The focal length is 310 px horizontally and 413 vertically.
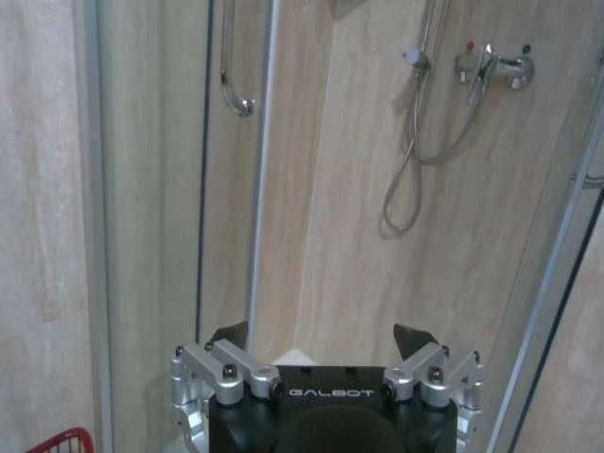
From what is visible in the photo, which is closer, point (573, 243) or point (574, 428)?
point (573, 243)

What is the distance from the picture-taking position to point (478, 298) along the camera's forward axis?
0.994 metres

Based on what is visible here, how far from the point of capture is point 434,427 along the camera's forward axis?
116mm

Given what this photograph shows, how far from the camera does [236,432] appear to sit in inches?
4.63

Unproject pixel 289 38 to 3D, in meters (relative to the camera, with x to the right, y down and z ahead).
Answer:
(-0.055, -0.483, 1.033)

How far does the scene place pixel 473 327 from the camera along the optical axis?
101.3 cm

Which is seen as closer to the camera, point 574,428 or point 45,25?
point 45,25

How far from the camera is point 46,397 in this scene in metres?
0.706

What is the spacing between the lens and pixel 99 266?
0.681 m

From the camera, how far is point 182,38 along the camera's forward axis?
2.341ft

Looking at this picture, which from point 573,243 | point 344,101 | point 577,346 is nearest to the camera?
point 573,243

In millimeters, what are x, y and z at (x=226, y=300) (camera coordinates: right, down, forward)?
(-280, 186, 1102)

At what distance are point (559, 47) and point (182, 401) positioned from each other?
1.075 metres

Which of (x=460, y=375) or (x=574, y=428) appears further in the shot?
(x=574, y=428)

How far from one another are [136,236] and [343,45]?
89.6cm

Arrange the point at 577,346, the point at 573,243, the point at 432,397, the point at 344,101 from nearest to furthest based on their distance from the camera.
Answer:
the point at 432,397 < the point at 573,243 < the point at 577,346 < the point at 344,101

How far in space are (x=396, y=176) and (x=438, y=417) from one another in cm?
104.7

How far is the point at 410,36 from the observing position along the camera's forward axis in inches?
40.99

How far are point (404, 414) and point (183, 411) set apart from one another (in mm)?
100

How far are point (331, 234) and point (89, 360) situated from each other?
86.6cm

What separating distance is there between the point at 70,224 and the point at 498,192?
1.119 metres

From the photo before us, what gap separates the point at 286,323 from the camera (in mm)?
1414

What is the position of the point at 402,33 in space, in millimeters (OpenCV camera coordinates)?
(331, -506, 1055)
